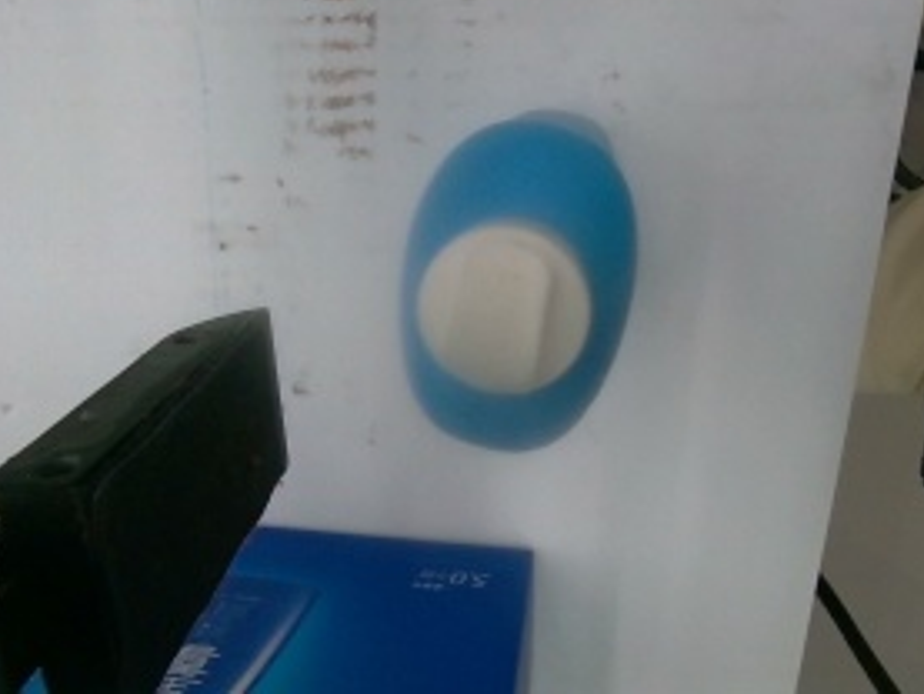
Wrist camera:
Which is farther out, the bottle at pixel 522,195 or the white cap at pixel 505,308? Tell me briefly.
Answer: The bottle lies farther out.
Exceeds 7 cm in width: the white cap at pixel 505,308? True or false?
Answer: False.
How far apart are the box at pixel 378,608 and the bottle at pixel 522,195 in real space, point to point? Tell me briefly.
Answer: Estimated: 22.5 cm.
